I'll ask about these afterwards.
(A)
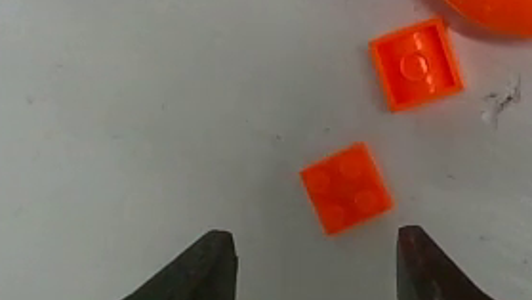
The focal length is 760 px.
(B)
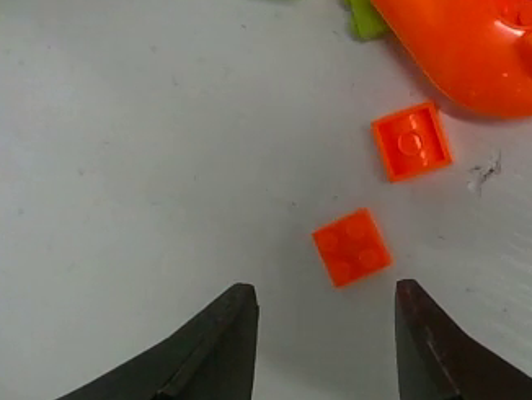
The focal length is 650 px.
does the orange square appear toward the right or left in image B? right
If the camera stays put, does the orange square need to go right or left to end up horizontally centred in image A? left
